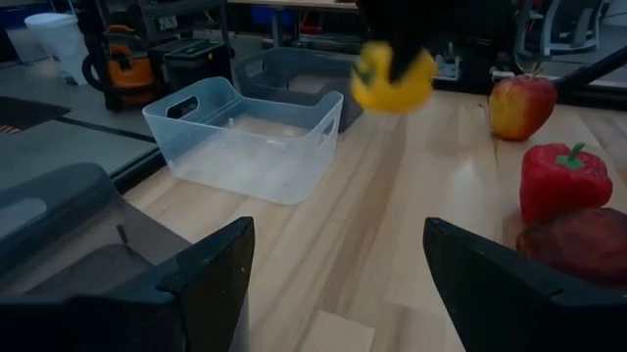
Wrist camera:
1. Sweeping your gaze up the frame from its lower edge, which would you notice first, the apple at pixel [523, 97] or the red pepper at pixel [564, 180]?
The red pepper
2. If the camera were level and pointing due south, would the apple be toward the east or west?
West
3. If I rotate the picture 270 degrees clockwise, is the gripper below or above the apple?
Below
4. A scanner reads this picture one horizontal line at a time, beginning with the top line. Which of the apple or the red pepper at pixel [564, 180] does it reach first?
The apple
